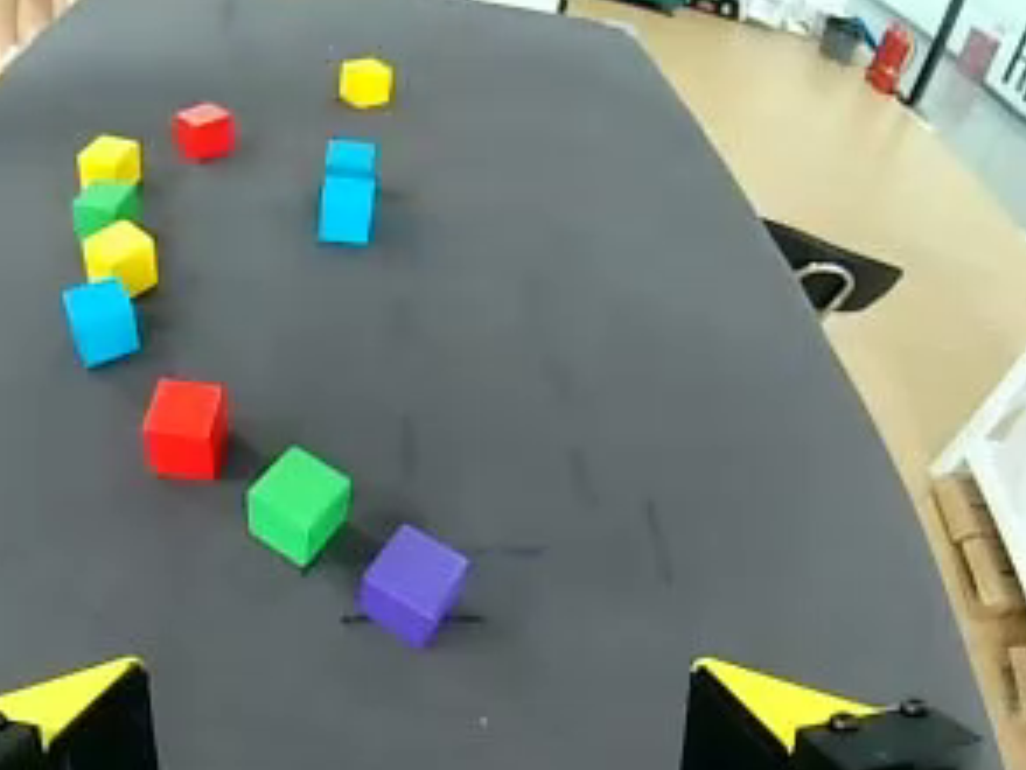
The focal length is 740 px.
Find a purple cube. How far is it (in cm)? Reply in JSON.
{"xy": [411, 586], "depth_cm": 26.3}
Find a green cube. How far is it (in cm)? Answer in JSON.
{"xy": [295, 505], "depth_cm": 27.7}
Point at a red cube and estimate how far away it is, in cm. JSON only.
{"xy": [187, 421], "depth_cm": 29.5}
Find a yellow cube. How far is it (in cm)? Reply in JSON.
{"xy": [117, 253], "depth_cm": 36.2}
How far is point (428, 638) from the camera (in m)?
0.28
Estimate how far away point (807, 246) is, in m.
0.93
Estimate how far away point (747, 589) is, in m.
0.31
